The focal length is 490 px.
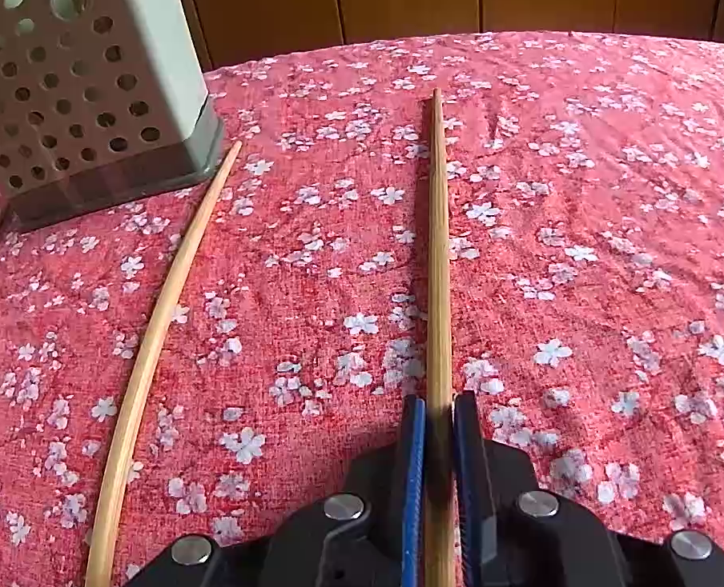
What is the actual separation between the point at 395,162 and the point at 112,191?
0.14 metres

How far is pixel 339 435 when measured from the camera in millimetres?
131

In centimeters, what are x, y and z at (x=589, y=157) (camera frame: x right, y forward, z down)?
(9.7, 19.1, -6.0)

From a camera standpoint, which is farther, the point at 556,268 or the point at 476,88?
the point at 476,88

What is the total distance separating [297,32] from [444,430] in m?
1.32

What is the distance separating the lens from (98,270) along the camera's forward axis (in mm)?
196

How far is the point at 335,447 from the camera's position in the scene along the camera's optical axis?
0.13 meters

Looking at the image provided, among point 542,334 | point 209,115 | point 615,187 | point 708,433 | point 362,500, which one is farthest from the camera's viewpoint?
point 209,115

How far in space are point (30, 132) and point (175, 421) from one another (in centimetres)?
16.1

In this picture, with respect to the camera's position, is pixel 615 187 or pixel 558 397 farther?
pixel 615 187

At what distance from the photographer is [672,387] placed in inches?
4.68

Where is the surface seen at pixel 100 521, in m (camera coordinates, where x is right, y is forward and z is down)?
(-0.079, 0.119, 0.065)

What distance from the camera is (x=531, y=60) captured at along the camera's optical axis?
25.8 centimetres

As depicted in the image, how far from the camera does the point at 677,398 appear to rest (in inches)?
4.59

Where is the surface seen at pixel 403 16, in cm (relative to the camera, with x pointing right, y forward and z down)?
(8.8, 117.8, -74.3)

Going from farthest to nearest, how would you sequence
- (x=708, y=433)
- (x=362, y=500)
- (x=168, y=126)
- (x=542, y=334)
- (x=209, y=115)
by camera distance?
(x=209, y=115) > (x=168, y=126) > (x=542, y=334) > (x=708, y=433) > (x=362, y=500)

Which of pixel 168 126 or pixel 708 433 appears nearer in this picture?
pixel 708 433

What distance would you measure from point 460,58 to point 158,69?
0.17 m

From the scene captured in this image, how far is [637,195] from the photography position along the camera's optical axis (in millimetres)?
173

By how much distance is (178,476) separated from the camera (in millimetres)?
130

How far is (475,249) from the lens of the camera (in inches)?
6.57

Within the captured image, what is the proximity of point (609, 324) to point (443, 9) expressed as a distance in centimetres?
129.0

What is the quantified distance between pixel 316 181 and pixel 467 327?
0.320 ft
